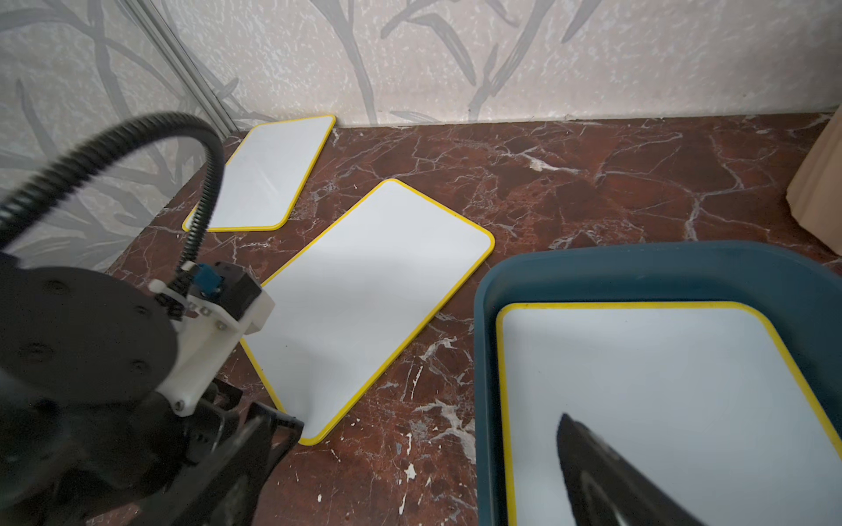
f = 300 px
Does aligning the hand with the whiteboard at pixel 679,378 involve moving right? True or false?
true

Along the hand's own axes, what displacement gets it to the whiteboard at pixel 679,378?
21.0 cm to the right; 9.1 cm down; 11.0 cm forward

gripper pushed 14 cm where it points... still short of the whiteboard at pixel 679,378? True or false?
false

